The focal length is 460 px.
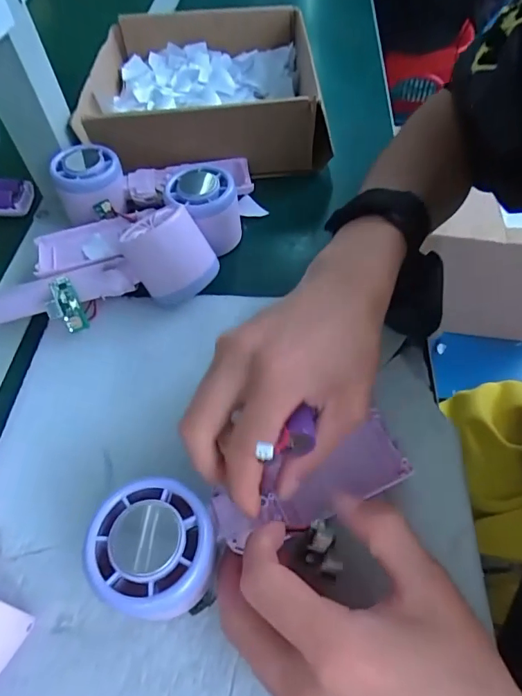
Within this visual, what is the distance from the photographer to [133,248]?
312 millimetres

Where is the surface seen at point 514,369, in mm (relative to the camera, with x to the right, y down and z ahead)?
(632, 53, 1133)

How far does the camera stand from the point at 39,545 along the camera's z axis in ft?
0.841

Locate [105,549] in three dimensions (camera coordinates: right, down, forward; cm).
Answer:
(-6.8, 8.8, 20.5)

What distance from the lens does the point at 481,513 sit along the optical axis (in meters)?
0.371

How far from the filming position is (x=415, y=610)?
0.595ft

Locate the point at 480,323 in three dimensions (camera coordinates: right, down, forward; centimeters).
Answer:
(54.2, -6.2, 111.5)

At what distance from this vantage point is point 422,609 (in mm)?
181

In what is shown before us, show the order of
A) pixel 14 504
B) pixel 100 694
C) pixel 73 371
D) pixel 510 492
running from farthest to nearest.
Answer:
pixel 510 492 → pixel 73 371 → pixel 14 504 → pixel 100 694

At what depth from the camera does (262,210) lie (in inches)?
15.99

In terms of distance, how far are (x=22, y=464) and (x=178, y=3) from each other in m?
0.983

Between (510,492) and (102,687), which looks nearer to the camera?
(102,687)

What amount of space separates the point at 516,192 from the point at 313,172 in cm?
18.4

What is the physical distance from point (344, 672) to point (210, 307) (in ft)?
0.760

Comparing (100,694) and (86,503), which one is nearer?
(100,694)

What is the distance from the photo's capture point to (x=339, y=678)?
0.168 metres

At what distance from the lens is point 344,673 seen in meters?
0.168

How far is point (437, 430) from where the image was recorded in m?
0.278

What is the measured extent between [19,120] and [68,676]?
38.8 centimetres

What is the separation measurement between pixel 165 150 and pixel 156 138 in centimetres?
1.3

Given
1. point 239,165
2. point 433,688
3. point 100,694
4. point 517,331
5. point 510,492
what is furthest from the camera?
point 517,331

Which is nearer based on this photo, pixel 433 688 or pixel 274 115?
pixel 433 688

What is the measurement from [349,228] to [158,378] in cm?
15.6
